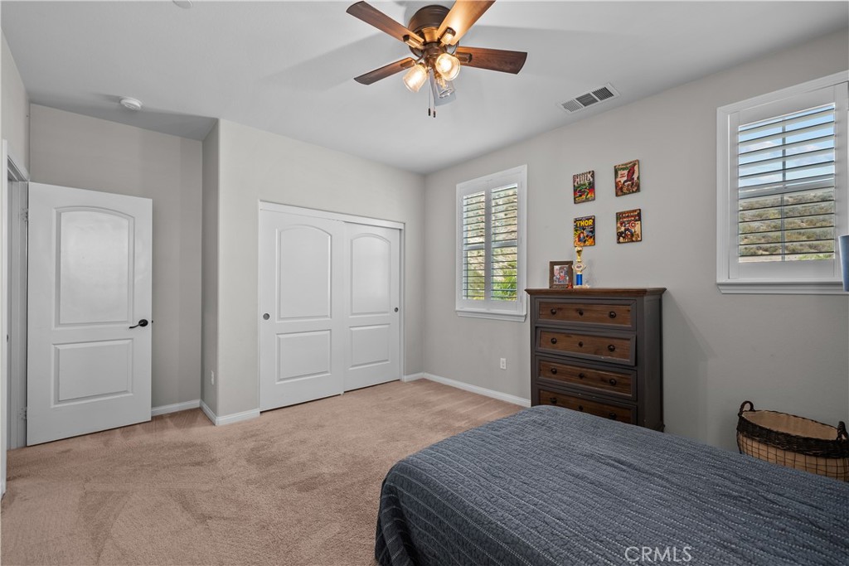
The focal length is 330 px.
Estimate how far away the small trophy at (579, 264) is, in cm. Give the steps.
Endpoints: (579, 246), (579, 287)
Real size ~ 36.3 cm
Apparent size = 287 - 246 = 41 px
Depth = focal length * real size / apparent size = 330 * 36.3 / 41 = 292.2 cm
